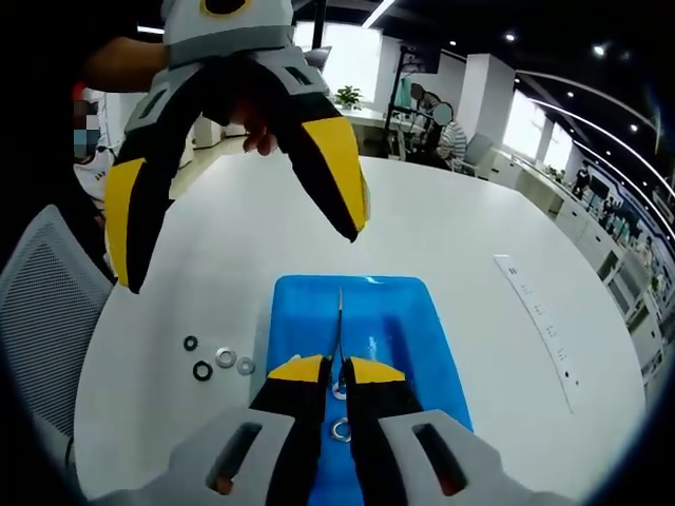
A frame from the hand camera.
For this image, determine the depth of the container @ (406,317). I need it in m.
0.187

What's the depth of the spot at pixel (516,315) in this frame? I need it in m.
0.222

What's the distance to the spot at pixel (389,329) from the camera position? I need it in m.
0.197

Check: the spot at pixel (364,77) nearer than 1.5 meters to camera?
No.

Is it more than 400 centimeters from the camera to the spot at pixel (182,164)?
No.

